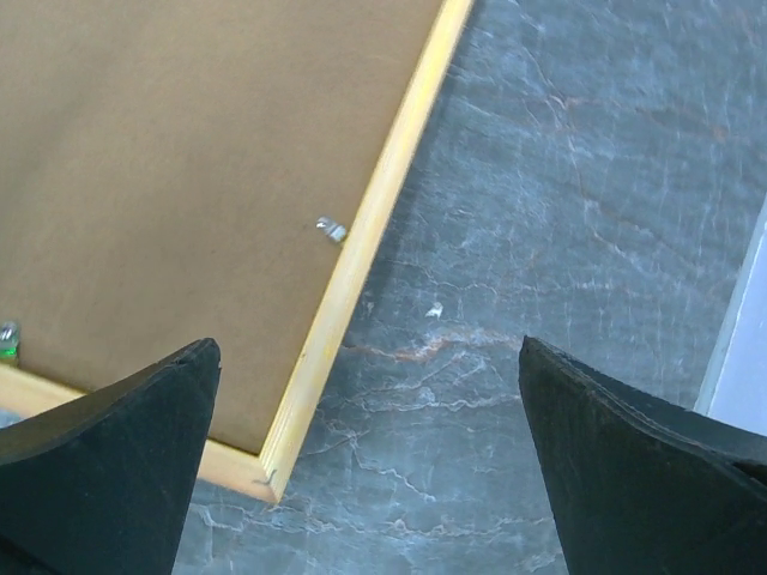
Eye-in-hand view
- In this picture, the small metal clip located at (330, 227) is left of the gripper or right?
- Pretty sure it's left.
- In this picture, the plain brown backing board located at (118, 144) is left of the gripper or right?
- Pretty sure it's left.
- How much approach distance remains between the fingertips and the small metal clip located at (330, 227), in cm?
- About 12.5 cm along the axis.
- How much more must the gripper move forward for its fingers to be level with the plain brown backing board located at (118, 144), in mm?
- Something like 143 mm.
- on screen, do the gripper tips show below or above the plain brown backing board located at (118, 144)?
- In the camera image, the gripper tips are below the plain brown backing board located at (118, 144).
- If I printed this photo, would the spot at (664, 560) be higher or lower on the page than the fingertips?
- The spot at (664, 560) is lower in the photo.
